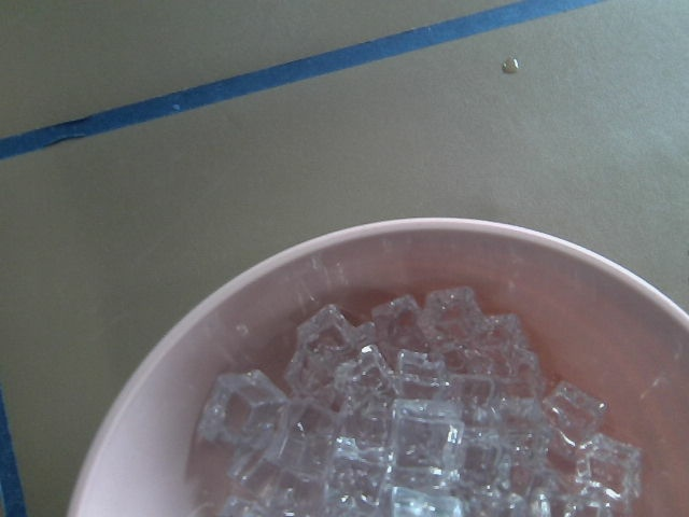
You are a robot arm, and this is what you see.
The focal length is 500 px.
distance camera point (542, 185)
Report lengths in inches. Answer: 9.4 in.
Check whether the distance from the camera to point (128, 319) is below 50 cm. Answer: yep
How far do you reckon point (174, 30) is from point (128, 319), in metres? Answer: They're about 0.143 m apart.
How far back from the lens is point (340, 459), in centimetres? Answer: Approximately 18.7 cm.
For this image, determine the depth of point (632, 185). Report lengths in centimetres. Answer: I'd estimate 24.0 cm.
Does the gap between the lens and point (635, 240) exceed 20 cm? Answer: yep
